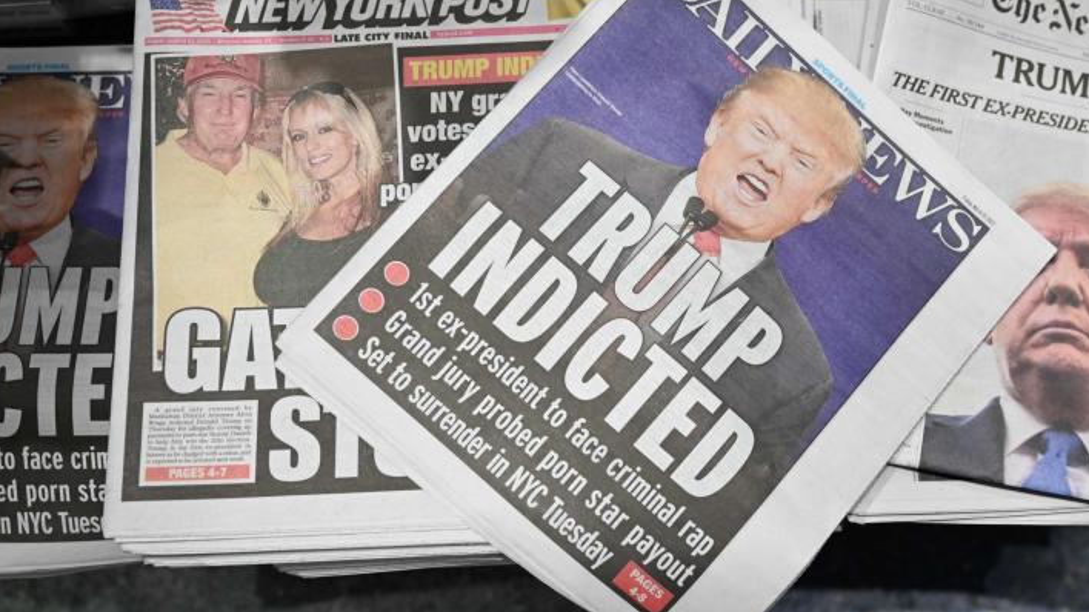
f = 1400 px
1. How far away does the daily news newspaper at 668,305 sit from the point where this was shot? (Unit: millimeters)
roughly 742 mm
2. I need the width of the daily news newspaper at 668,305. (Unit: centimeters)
roughly 27.8 cm
